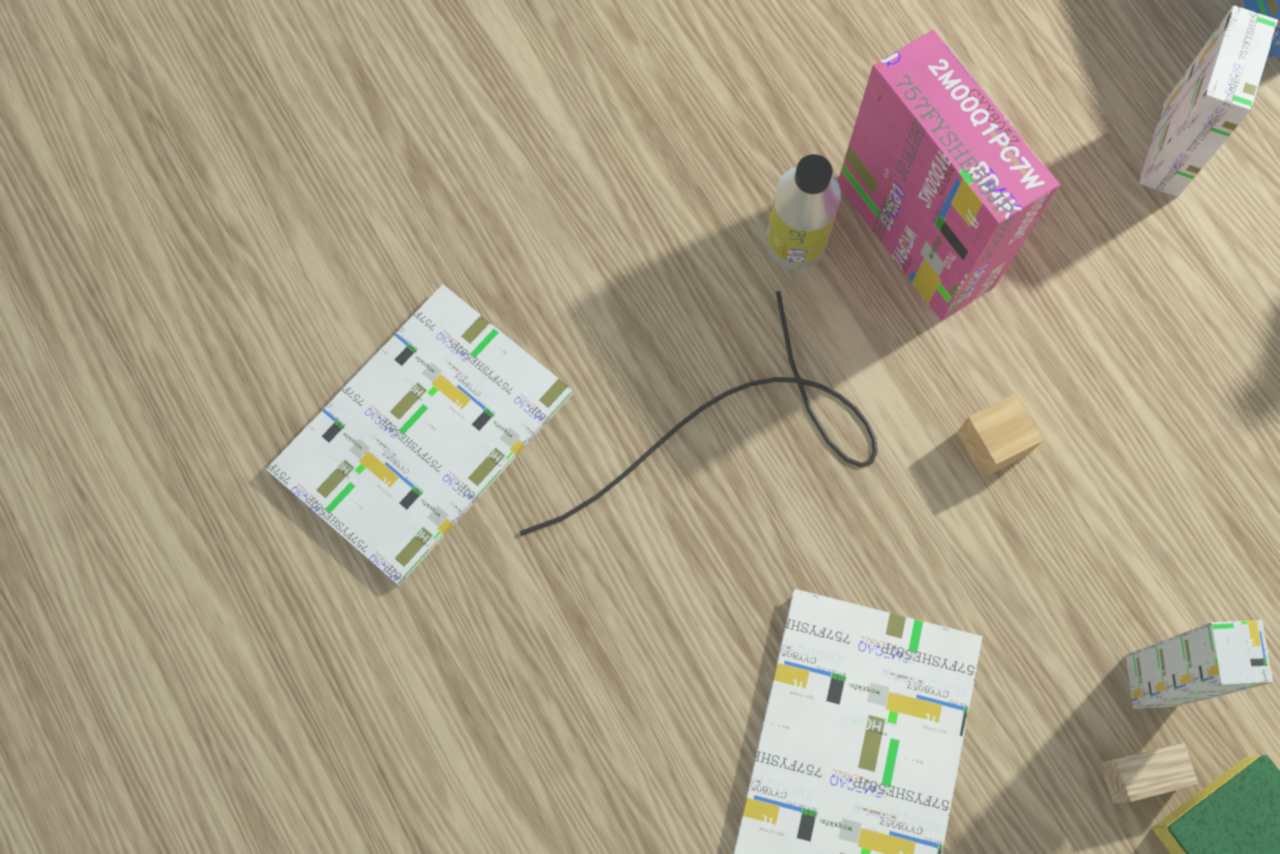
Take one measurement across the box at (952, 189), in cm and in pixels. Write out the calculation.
Real size ~ 19.7 cm
Opposite edges: (868, 79), (1008, 263)
Size in the image = sqrt((1008 - 868)**2 + (263 - 79)**2) = 231 px
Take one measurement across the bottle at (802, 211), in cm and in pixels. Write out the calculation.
Real size ~ 5.3 cm
Opposite edges: (773, 204), (834, 219)
Size in the image = sqrt((834 - 773)**2 + (219 - 204)**2) = 63 px
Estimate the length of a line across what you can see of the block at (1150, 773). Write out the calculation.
Real size ~ 6.6 cm
Opposite edges: (1107, 784), (1191, 763)
Size in the image = sqrt((1191 - 1107)**2 + (784 - 763)**2) = 87 px
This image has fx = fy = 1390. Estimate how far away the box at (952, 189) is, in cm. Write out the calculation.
Distance from the camera = focal length * real size / size in the image = 1390 * 19.7 / 231 = 118.5 cm
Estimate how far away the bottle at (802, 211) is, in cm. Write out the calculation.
Distance from the camera = focal length * real size / size in the image = 1390 * 5.3 / 63 = 116.9 cm
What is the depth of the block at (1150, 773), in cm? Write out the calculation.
Distance from the camera = focal length * real size / size in the image = 1390 * 6.6 / 87 = 105.4 cm
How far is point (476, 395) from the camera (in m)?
1.21
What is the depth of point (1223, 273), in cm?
126.1
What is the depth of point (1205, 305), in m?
1.25
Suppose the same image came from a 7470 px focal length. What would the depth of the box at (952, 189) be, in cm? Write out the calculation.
Distance from the camera = focal length * real size / size in the image = 7470 * 19.7 / 231 = 637.1 cm
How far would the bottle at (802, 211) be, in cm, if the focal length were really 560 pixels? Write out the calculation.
Distance from the camera = focal length * real size / size in the image = 560 * 5.3 / 63 = 47.1 cm
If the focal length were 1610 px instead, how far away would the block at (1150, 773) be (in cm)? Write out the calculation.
Distance from the camera = focal length * real size / size in the image = 1610 * 6.6 / 87 = 122.1 cm
